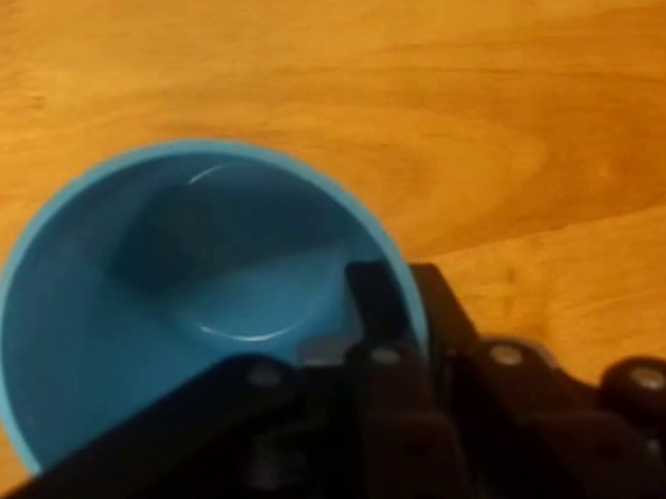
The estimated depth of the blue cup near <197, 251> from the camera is 8.9 in.
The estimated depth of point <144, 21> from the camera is 10.9 in.
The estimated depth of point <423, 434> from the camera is 4.1 in.
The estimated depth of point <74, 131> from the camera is 10.7 in.
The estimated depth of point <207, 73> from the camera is 11.1 in.
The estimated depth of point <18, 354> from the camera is 6.5 in.
